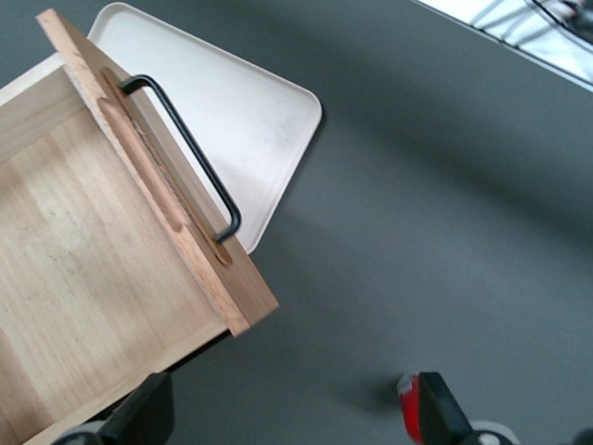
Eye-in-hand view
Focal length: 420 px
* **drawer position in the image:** x=63, y=270
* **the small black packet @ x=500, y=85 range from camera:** no small black packet in this image
